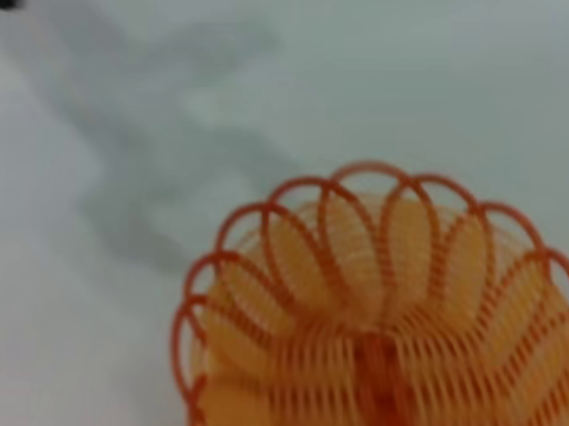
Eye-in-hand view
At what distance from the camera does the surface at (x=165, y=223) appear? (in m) Looks like 0.471 meters.
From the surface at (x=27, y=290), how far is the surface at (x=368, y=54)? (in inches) About 9.5 inches.
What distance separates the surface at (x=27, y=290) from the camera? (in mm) The camera is 443 millimeters from the surface at (x=27, y=290).
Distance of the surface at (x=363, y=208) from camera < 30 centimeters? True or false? False
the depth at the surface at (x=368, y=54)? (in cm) The depth is 57.8 centimeters.
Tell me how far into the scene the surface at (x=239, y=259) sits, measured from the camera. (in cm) I'd estimate 36.7 centimeters.
